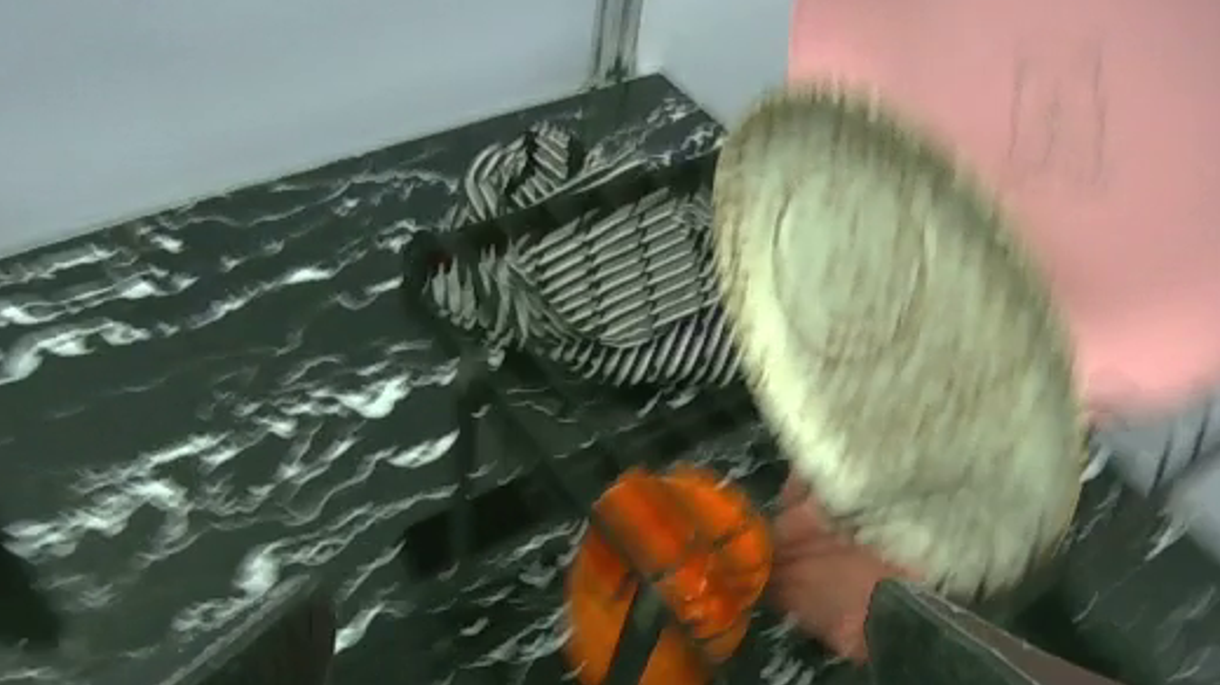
### What's the physical length of the tan plate?
A. 0.105m
B. 0.172m
B.

### distance from camera to the tan plate?
A. 0.565m
B. 0.155m
C. 0.296m
D. 1.076m
C.

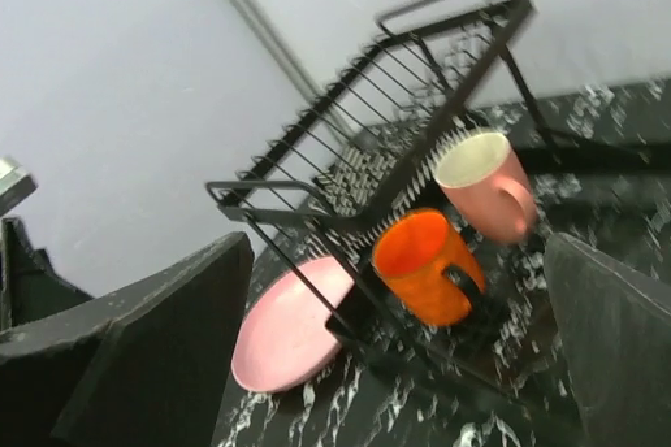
### What's the physical length of the cream-pink mug?
A. 0.171m
B. 0.121m
B.

### distance from camera to the orange cup seen at <431, 295>?
A. 1.097m
B. 0.473m
C. 0.720m
B.

